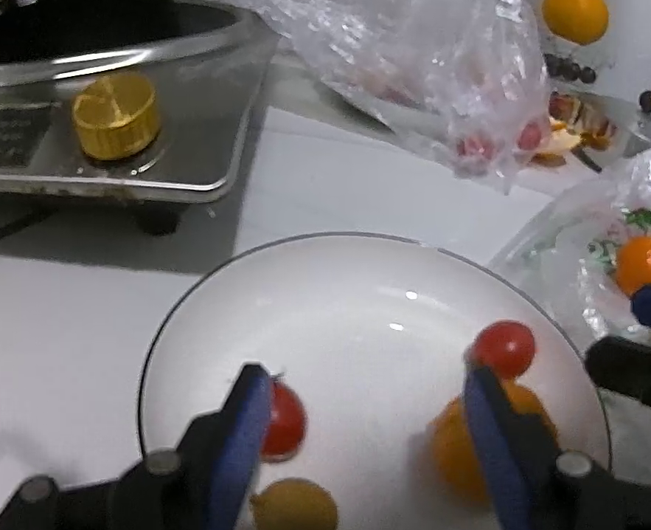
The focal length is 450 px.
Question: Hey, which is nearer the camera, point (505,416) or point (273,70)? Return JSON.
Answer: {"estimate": "point (505,416)"}

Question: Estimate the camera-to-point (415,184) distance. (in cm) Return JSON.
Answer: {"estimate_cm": 33.8}

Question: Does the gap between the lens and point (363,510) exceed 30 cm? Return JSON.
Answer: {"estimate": false}

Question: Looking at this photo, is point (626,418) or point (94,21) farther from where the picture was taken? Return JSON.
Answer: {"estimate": "point (94,21)"}

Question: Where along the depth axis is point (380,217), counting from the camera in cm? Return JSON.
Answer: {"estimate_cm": 29.6}

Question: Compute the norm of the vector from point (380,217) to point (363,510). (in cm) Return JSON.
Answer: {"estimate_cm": 19.6}

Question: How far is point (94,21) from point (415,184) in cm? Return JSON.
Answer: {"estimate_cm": 27.4}

